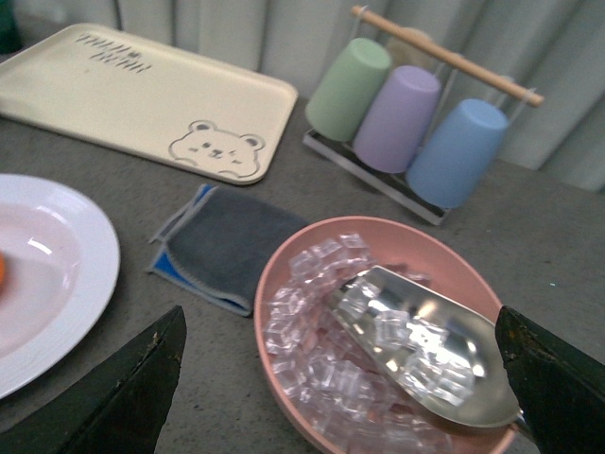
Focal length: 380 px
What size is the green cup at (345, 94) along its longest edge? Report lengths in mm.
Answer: My estimate is 123 mm.
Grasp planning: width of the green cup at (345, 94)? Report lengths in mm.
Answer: The green cup at (345, 94): about 66 mm.
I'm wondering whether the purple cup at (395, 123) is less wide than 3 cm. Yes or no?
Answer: no
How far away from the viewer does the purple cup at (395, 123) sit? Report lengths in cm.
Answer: Somewhere near 42.0 cm.
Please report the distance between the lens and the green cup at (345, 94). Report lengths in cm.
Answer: Roughly 44.1 cm from the viewpoint.
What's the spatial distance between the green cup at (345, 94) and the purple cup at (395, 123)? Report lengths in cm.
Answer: Estimated: 7.1 cm.
